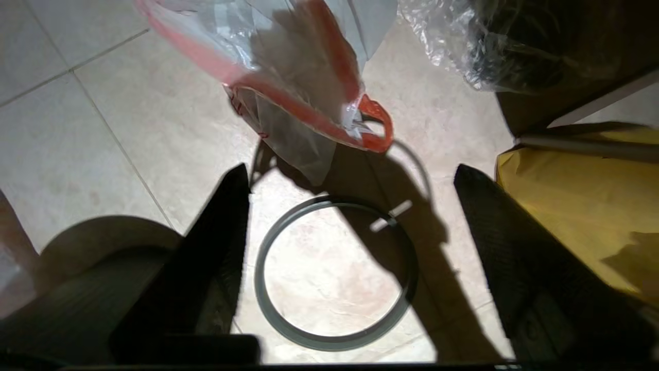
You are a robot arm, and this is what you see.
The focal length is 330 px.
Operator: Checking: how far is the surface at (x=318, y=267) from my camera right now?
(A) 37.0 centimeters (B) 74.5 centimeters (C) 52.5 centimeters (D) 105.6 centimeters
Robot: (C)
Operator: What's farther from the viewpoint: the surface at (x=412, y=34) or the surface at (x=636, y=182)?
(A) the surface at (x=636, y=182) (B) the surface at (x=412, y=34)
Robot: (B)
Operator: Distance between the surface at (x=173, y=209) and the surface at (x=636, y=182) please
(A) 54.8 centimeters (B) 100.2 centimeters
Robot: (A)
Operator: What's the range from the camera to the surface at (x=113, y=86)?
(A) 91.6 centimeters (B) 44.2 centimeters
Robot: (B)
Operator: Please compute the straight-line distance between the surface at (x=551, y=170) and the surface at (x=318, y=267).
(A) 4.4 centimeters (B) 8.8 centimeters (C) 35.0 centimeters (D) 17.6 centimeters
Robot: (C)
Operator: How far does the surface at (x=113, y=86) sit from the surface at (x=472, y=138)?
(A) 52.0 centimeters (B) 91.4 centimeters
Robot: (A)
